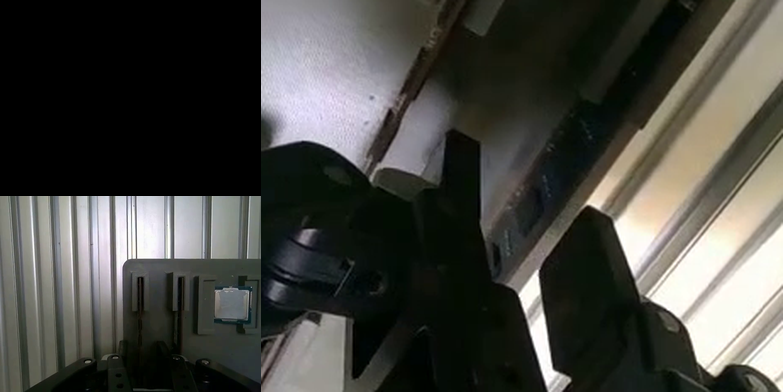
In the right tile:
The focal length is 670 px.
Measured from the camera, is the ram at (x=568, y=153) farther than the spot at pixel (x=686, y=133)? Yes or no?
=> No.
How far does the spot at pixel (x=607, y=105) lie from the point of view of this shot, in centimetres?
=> Depth: 13.4cm.
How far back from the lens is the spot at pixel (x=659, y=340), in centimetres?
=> That's 11.3cm.
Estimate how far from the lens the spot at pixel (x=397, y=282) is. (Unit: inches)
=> Somewhere near 4.1in.
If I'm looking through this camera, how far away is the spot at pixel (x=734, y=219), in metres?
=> Estimated at 0.177m.
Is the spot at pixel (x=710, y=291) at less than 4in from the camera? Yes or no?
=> No.
